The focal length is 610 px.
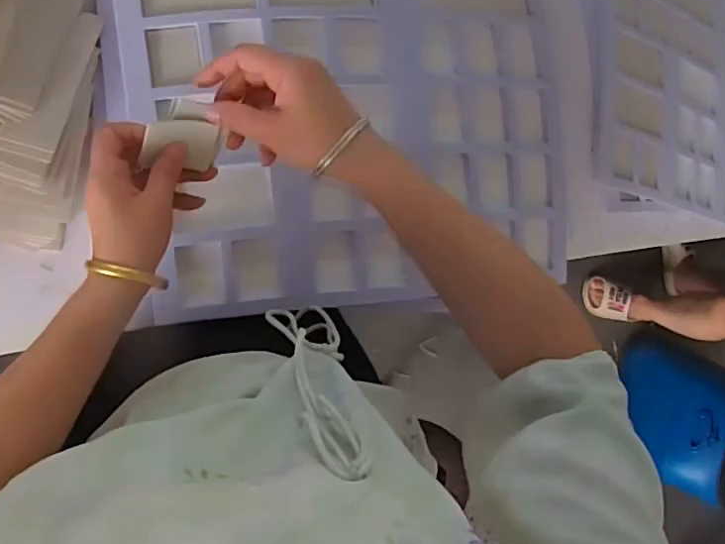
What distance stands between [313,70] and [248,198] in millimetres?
169

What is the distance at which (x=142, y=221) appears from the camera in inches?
15.50

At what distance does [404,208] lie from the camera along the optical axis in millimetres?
419

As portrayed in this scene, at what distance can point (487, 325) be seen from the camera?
1.365 ft

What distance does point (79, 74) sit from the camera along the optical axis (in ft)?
1.633

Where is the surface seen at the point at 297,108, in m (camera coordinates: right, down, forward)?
(-0.038, -0.106, 0.387)

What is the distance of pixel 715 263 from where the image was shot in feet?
5.084

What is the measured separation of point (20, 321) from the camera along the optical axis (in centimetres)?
55.0

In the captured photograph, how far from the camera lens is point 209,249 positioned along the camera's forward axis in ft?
1.718

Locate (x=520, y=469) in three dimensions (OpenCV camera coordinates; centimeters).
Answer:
(9.5, 10.5, 32.8)

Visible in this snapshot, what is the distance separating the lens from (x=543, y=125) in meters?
0.611

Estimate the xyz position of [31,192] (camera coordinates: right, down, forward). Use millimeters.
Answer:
(-290, -78, 485)

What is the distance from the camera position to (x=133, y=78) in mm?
480
